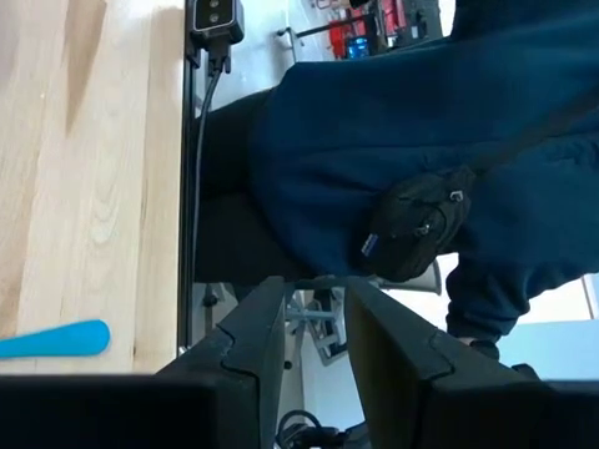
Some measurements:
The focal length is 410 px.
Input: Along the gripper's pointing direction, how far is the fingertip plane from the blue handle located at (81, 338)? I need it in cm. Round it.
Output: 11
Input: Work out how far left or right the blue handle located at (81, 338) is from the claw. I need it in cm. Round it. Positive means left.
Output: +13
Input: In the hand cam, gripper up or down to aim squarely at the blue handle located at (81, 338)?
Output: down
